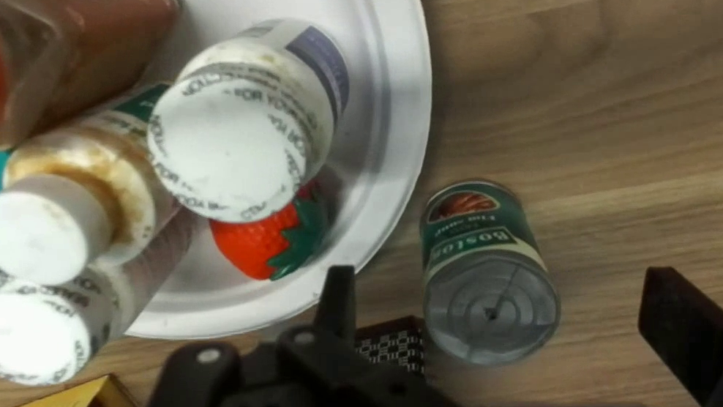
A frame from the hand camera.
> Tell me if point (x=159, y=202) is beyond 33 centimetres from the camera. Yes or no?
no
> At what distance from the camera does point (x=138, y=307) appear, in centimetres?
It's about 19.1 centimetres away.
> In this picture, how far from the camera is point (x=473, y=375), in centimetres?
I'd say 26.9 centimetres.
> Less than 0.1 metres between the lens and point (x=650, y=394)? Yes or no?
no
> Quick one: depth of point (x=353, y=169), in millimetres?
216 millimetres.
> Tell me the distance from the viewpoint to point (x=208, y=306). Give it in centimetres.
Roughly 24.1 centimetres from the viewpoint.
